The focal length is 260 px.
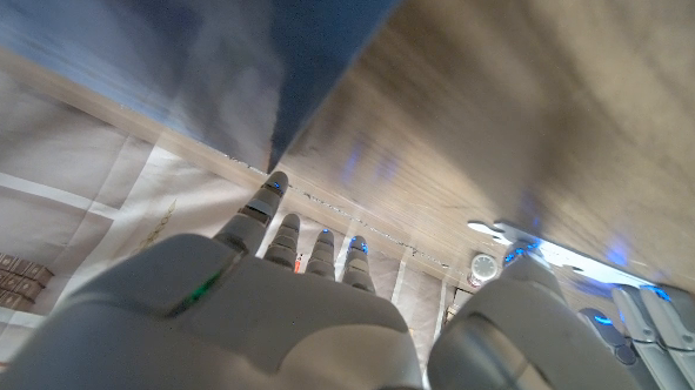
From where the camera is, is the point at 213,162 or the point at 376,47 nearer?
the point at 376,47

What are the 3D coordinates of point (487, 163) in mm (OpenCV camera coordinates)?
(45, -9, 84)

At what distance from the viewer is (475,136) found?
0.07 m

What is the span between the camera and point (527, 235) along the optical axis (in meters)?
0.13

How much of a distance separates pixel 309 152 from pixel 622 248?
14.3 cm

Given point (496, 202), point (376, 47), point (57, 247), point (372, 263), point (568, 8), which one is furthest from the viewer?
point (372, 263)

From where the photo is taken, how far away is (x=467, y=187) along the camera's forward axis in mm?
107

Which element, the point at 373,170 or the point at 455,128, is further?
the point at 373,170

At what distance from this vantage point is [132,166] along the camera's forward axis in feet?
1.48

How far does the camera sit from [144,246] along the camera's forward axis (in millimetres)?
439

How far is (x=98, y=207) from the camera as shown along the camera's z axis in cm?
43.4

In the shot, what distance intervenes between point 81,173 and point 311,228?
37.3 cm

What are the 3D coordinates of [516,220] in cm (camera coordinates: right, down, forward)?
(7.7, 1.1, 11.6)

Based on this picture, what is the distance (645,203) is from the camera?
0.07m

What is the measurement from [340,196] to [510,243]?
125mm

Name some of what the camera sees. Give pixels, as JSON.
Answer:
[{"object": "blue notebook", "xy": [306, 60]}]

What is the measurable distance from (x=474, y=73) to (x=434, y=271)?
1.825ft

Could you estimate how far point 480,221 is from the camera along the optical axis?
0.14 metres
